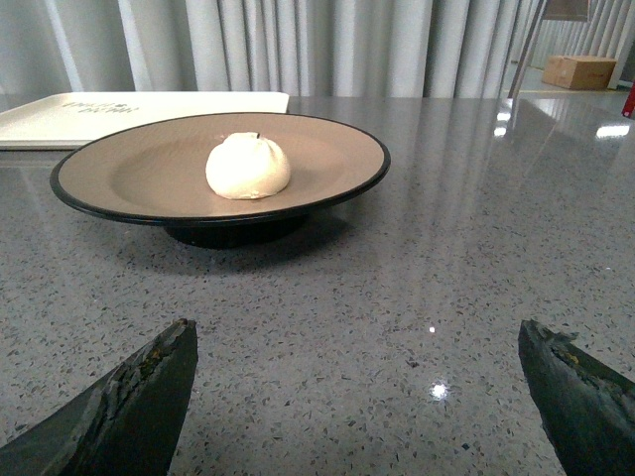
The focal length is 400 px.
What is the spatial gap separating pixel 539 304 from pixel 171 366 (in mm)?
194

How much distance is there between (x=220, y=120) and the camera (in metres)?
0.36

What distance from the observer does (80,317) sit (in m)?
0.20

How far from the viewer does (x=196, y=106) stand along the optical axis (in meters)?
0.60

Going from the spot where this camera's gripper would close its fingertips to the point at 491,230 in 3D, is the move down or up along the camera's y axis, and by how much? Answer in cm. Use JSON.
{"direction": "up", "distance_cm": 3.1}

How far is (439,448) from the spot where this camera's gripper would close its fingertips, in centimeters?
7.2

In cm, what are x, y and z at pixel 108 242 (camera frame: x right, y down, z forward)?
(-13.9, 0.0, 26.1)

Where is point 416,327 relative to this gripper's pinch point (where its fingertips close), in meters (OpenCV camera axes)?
(0.040, 0.019, 0.091)

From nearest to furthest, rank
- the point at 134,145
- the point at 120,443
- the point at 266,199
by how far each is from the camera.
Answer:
the point at 120,443 < the point at 266,199 < the point at 134,145

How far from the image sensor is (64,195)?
21.6cm

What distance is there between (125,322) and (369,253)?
0.470ft

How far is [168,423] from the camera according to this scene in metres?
0.09

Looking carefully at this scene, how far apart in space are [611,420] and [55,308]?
23.1 centimetres

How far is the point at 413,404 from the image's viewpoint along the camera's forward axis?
15.4 centimetres

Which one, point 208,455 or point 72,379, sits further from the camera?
point 72,379

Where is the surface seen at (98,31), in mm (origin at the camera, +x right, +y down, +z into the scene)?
(-386, -373, 689)

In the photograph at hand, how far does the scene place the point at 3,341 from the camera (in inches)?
7.19

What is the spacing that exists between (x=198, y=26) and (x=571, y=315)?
28.17 inches

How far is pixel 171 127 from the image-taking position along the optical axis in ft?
1.13

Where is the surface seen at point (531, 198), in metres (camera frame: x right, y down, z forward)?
(0.176, -0.036, 0.325)

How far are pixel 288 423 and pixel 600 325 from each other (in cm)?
16.1

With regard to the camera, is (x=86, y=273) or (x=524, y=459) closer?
(x=524, y=459)

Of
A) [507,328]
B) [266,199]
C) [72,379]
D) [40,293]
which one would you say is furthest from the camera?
[266,199]

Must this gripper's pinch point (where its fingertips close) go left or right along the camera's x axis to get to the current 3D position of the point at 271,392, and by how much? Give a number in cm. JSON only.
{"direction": "left", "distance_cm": 2.7}

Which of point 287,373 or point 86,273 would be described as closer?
point 287,373

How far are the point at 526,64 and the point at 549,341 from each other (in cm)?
81.2

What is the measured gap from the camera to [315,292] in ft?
0.71
